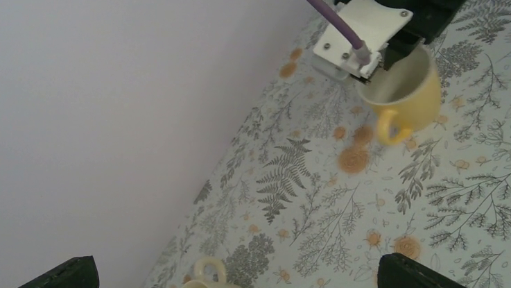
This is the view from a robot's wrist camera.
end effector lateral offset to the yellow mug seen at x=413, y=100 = right: 20 cm
